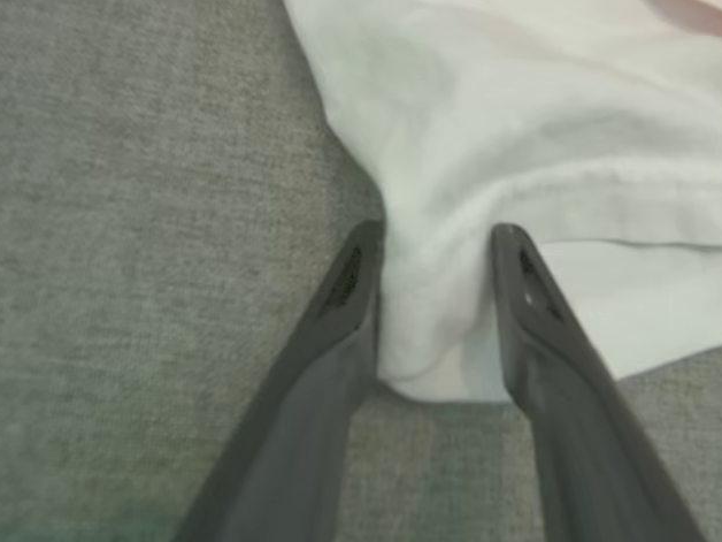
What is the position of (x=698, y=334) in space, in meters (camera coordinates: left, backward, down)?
(-0.075, -0.119, 0.014)

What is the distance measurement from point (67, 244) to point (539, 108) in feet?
0.291

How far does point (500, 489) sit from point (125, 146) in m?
0.087

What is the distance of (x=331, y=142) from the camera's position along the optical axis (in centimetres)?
10.9

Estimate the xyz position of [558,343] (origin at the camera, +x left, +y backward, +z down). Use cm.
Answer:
(-2.7, -7.6, 1.0)

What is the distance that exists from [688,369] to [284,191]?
92mm

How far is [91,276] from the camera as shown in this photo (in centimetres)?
9.0

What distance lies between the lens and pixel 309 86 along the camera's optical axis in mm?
109

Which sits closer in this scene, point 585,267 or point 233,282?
point 233,282

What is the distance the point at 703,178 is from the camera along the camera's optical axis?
120 millimetres

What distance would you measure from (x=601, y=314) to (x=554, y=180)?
0.030m

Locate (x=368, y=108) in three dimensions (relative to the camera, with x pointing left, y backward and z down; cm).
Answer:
(-0.2, -10.7, -3.2)

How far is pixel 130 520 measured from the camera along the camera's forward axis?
8.6 cm

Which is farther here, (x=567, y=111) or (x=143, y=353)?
(x=567, y=111)

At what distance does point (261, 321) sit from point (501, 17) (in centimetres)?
8.9

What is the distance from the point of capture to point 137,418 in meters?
0.088

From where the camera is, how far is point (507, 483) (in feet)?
0.327

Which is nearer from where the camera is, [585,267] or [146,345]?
[146,345]

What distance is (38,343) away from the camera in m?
0.087

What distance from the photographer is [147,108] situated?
9.9cm
